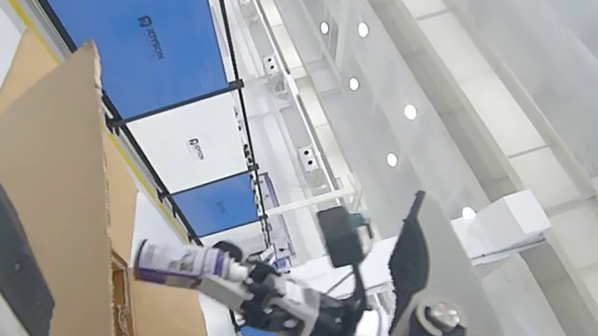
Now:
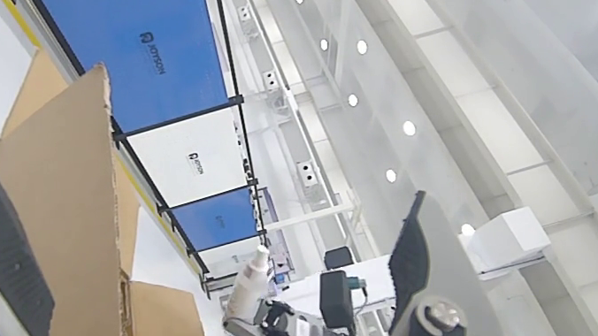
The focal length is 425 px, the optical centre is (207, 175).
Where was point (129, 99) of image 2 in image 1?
[127, 83]
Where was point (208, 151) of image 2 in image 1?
[208, 136]
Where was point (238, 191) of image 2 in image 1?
[239, 176]
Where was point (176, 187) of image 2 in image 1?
[176, 172]
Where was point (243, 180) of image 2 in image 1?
[244, 166]
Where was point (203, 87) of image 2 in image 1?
[202, 71]
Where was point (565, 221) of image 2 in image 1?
[566, 204]
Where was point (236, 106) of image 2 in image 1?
[236, 91]
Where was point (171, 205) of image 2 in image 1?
[171, 191]
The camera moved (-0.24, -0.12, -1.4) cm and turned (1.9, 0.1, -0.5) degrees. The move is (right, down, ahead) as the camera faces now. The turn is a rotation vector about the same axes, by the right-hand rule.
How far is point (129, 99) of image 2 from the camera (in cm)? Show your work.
Match in image 1: (127, 83)
Lens distortion: small
Corrected for the turn = (127, 83) rotated by (-1.9, -0.1, 0.5) degrees = (128, 97)
Disparity in y = 97 - 99 = -2 px, too small to triangulate
Estimated depth ≈ 304.3 cm
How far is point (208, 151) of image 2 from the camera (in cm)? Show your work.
Match in image 1: (208, 136)
Lens distortion: small
Corrected for the turn = (208, 136) rotated by (-1.9, -0.1, 0.5) degrees = (208, 150)
Disparity in y = 150 - 151 = -1 px, too small to triangulate
Estimated depth ≈ 363.3 cm
